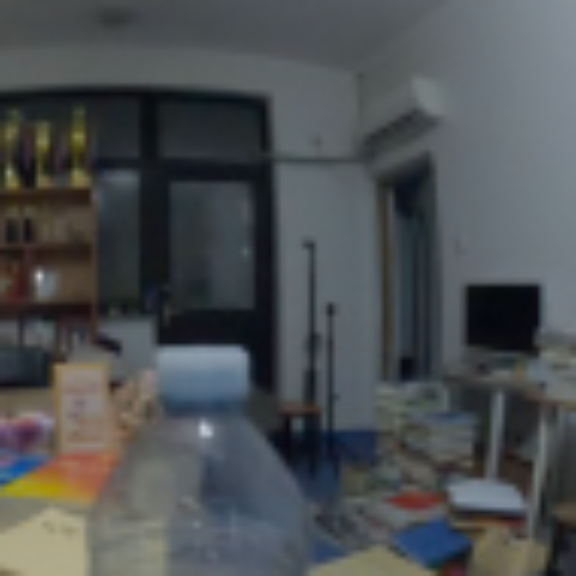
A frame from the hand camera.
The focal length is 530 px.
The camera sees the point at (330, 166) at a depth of 4.1 m.
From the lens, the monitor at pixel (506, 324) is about 2.5 m away.
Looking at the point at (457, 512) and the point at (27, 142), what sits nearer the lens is the point at (457, 512).
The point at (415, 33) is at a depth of 3.3 m.
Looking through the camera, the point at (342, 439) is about 3.8 m away.
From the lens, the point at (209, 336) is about 3.6 m away.
